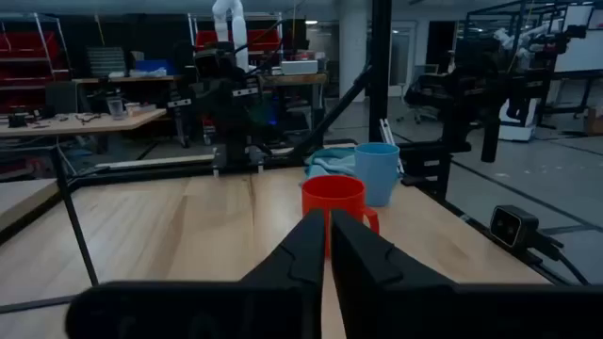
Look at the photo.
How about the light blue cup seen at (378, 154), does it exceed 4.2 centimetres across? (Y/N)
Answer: Y
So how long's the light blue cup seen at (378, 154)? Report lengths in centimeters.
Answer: 12 centimetres
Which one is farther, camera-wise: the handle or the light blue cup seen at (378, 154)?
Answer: the light blue cup
